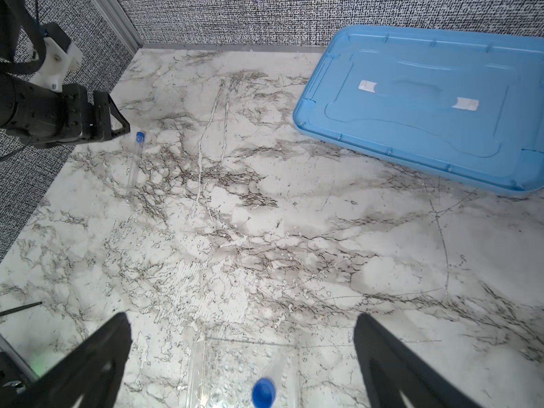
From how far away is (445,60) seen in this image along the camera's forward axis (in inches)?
16.05

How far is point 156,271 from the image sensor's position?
0.37 m

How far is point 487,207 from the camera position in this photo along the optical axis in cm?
33.0

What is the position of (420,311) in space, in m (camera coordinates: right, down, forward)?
(0.173, 0.118, 0.302)

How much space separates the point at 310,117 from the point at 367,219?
0.625ft

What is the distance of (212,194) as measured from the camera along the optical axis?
1.332ft

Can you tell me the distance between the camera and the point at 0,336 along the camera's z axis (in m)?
0.38

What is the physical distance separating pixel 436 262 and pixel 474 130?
187 mm

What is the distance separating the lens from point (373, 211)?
350mm

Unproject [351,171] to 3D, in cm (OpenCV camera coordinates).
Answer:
(12.0, -4.9, 37.7)

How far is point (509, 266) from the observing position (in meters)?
0.30

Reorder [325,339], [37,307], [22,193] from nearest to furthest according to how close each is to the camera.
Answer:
[325,339], [37,307], [22,193]

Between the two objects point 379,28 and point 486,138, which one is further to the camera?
point 379,28

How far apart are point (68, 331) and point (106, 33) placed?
0.71 meters

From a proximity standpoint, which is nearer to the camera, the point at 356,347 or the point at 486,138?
the point at 356,347

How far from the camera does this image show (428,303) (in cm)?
30.3

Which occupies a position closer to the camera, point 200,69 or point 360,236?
point 360,236

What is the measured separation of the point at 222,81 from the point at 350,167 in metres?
0.33

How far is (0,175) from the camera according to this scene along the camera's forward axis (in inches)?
17.71

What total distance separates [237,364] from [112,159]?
0.47 meters

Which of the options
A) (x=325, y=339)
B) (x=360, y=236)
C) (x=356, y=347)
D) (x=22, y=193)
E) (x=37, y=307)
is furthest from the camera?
(x=22, y=193)

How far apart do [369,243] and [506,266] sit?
140 millimetres

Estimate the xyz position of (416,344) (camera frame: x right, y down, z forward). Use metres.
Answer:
(0.161, 0.149, 0.292)
